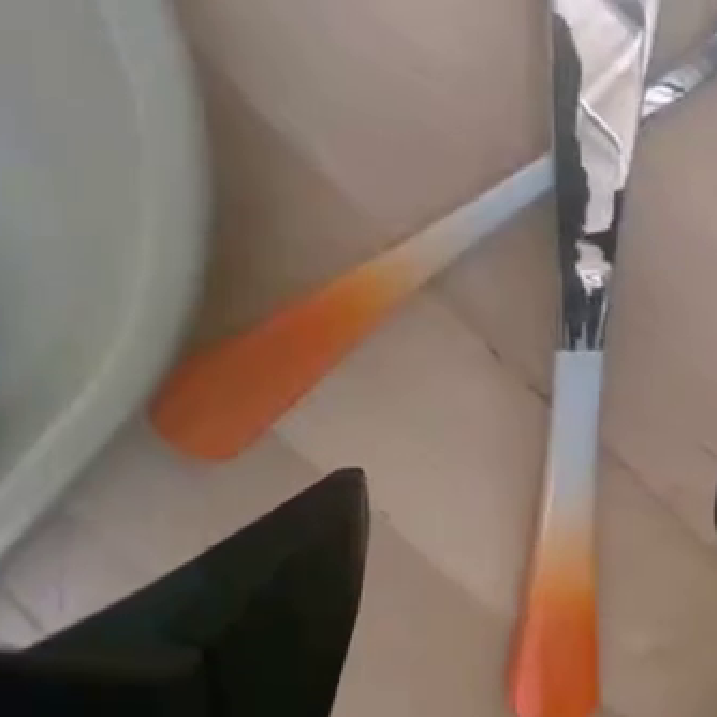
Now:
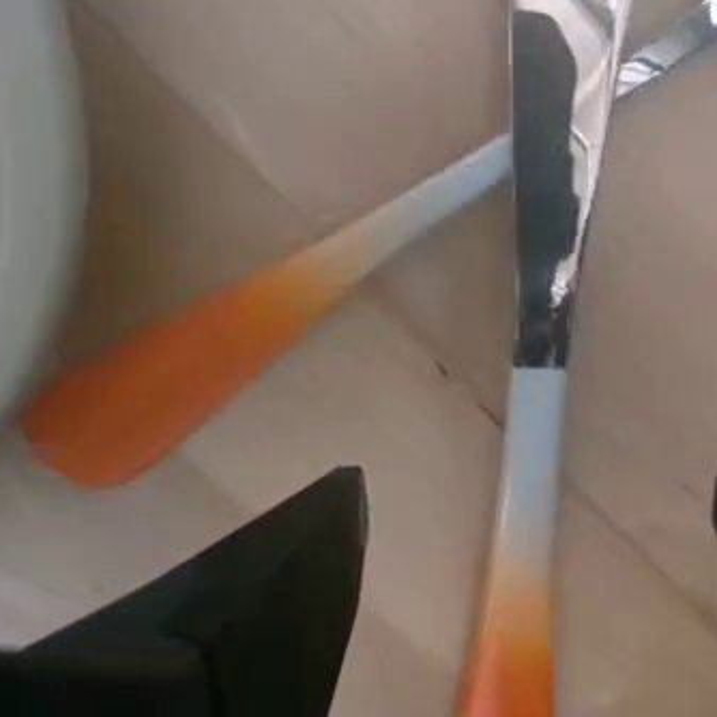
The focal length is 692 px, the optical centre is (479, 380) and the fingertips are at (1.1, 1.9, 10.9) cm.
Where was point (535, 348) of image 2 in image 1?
[573, 334]
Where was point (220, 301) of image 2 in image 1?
[307, 302]
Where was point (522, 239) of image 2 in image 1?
[564, 240]
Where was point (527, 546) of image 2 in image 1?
[571, 509]
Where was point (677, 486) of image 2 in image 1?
[701, 449]
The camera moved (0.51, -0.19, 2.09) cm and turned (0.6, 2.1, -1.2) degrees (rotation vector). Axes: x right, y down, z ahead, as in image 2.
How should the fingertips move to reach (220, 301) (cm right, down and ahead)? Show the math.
Same point in image 1: (307, 302)
Lens distortion: small
With the camera's turn undone = (307, 302) rotated by (-0.6, -2.1, 1.2) degrees = (282, 305)
Shift in x = 282 − 220 = 62 px
Pixels from centre = 282 − 479 = -197 px
Depth = (focal length × move right − pixels from centre × move ahead) / shift = (692 × 0.51 − (-197) × 2.09) / 62 = (352.92 − (-411.73)) / 62 = 764.65 / 62 = 12.3 cm
Right of the camera = (x − centre x) × depth / focal length = (220 − 479) × 12.3 / 692 = -4.6 cm
Down from the camera = (y − centre y) × depth / focal length = (301 − 380) × 12.3 / 692 = -1.4 cm
From the fingertips = (right, down, depth) − fingertips = (-4.6, -1.4, 12.3) − (1.1, 1.9, 10.9) = (-5.7, -3.3, 1.4) cm
Between the fingers? no
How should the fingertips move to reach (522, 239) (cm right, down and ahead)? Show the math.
Same point in image 1: (564, 240)
Lens distortion: small
With the camera's turn undone = (564, 240) rotated by (-0.6, -2.1, 1.2) degrees = (541, 250)
Shift in x = 541 − 522 = 19 px
Pixels from centre = 541 − 479 = 62 px
Depth = (focal length × move right − pixels from centre × move ahead) / shift = (692 × 0.51 − 62 × 2.09) / 19 = (352.92 − 129.58) / 19 = 223.34 / 19 = 11.8 cm
Right of the camera = (x − centre x) × depth / focal length = (522 − 479) × 11.8 / 692 = 0.7 cm
Down from the camera = (y − centre y) × depth / focal length = (239 − 380) × 11.8 / 692 = -2.4 cm
From the fingertips = (right, down, depth) − fingertips = (0.7, -2.4, 11.8) − (1.1, 1.9, 10.9) = (-0.4, -4.3, 0.9) cm
Between the fingers? no
